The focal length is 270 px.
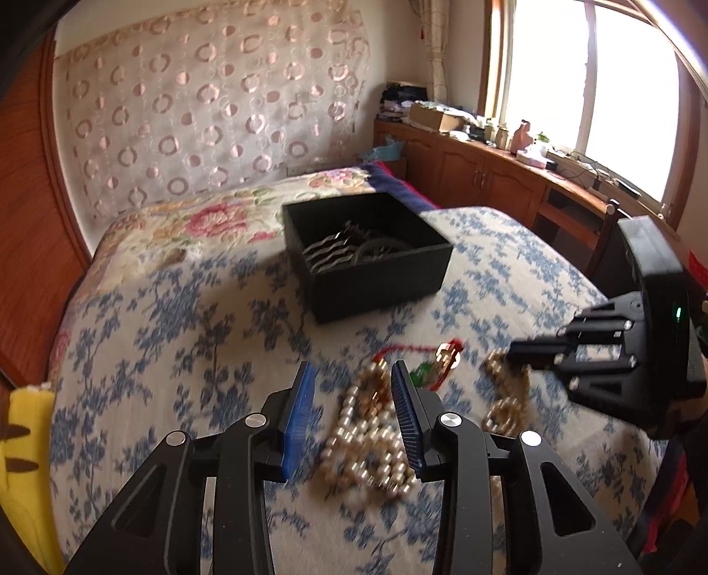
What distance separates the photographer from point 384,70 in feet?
5.303

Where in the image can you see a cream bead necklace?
[505,398]

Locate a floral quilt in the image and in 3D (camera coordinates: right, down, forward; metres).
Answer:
[190, 220], at (-0.690, -0.339, 0.970)

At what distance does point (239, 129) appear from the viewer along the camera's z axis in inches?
59.55

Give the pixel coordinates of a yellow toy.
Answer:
(22, 464)

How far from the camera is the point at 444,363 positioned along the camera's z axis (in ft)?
0.641

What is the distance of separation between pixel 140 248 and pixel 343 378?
3.413 feet

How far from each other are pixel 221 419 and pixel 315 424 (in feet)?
0.219

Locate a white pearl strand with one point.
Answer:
[367, 442]

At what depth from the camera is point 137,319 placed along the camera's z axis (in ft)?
0.716

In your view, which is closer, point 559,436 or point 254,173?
point 559,436

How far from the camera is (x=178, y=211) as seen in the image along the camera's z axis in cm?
102.4

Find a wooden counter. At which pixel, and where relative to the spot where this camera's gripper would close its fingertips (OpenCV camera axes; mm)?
(508, 173), offset (799, -695, 998)

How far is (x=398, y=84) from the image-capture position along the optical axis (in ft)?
5.280

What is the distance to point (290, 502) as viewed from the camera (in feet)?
0.412

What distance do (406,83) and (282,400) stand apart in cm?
233.4

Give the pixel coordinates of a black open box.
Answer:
[367, 252]

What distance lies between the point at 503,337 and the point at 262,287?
0.236 metres

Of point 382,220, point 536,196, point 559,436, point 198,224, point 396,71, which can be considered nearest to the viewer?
point 559,436

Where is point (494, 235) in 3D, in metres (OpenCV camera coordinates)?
(0.210, -0.097, 0.361)

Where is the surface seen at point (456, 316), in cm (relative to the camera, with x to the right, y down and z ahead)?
(9.6, 1.4, 24.1)

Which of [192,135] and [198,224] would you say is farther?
[192,135]

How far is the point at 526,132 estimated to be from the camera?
1106 millimetres
